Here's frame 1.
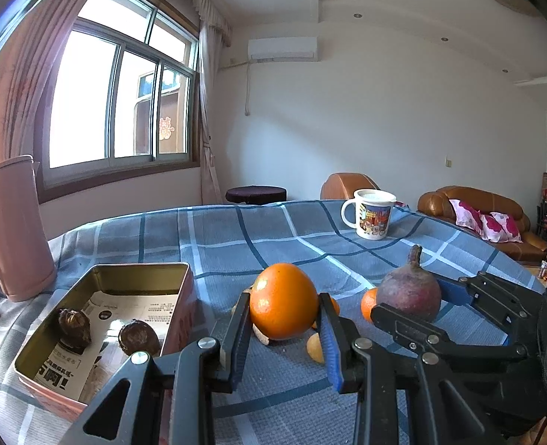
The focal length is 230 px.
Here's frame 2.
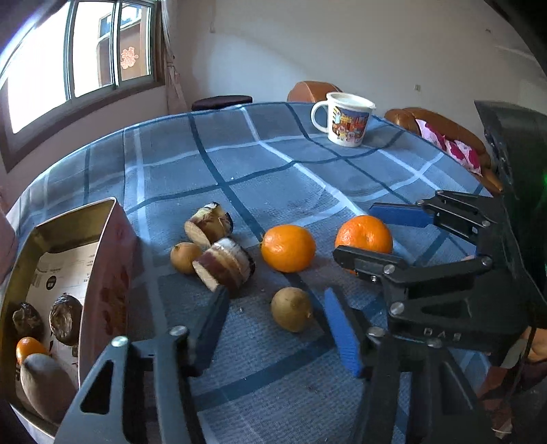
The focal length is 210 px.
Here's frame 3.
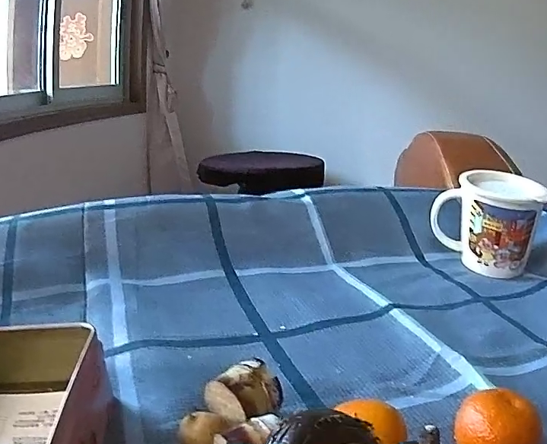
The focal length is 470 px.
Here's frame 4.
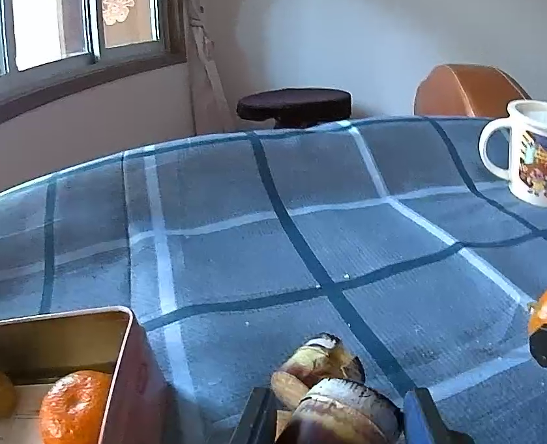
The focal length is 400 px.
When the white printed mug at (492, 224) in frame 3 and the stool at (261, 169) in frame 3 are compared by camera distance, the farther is the stool.
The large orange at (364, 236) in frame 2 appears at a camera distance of 0.15 m.
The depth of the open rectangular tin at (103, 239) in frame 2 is 0.11 m.
